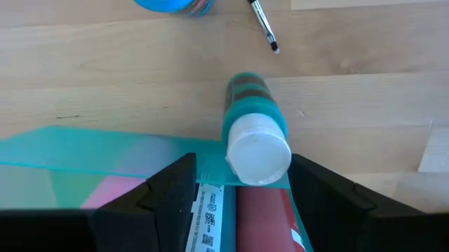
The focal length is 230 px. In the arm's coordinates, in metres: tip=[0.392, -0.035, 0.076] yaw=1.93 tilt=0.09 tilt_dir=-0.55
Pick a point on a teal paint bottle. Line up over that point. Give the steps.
Teal paint bottle: pixel (255, 124)
Going straight down, the gripper lands at: (245, 163)
Error right in the picture ≈ 0.002 m
Error up in the picture ≈ 0.024 m
Picture right, in the arm's axes = (cos(yaw), sin(yaw)) = (cos(1.93), sin(1.93)) = (-0.352, 0.936)
Picture up, in the arm's axes = (-sin(yaw), cos(yaw)) = (-0.936, -0.352)
Move = error right × picture right + error up × picture up = 0.002 × (-0.352, 0.936) + 0.024 × (-0.936, -0.352) = (-0.023, -0.007) m
New position = tip + move = (0.392, -0.035) + (-0.023, -0.007) = (0.369, -0.042) m
Length of the move = √((-0.023)² + (-0.007)²) = 0.024 m
Lined up before the move (within 0.02 m)? 0.024 ≥ 0.02, so no
